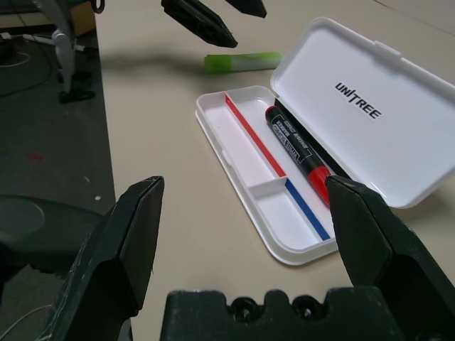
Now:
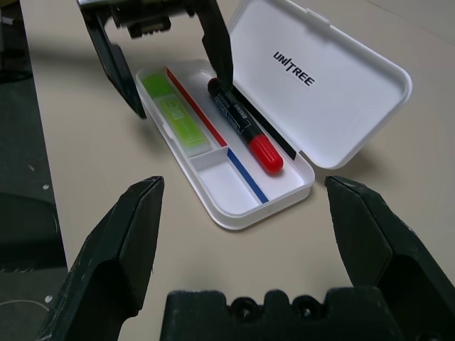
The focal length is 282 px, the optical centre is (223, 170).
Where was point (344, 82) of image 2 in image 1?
[416, 116]
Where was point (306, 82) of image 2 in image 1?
[372, 114]
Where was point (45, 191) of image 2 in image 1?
[96, 202]
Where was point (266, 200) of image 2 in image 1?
[327, 237]
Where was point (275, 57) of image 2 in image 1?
[337, 88]
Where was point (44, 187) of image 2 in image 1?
[96, 198]
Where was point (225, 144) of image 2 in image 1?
[284, 174]
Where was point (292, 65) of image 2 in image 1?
[356, 96]
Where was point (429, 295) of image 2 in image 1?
on the gripper
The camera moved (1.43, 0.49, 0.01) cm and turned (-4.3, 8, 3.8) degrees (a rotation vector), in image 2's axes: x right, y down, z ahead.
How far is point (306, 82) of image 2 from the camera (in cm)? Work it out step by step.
Same point in image 1: (372, 114)
Lens distortion: small
Corrected for the turn = (372, 114) rotated by (4.3, -8, -3.8) degrees = (323, 88)
Shift in x = 323 - 306 = 17 px
Pixels from centre = 323 - 223 = 100 px
Depth = (focal length * move right - pixels from centre * move ahead) / shift = (282 * 1.43 - 100 * 0.01) / 17 = (403.26 - 1) / 17 = 402.26 / 17 = 23.7 cm
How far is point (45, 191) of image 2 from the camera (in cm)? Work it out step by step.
Same point in image 1: (96, 202)
Lens distortion: small
Corrected for the turn = (96, 202) rotated by (4.3, -8, -3.8) degrees = (48, 193)
Shift in x = 48 - 45 = 3 px, too small to triangulate
Depth by eye: about 112.7 cm
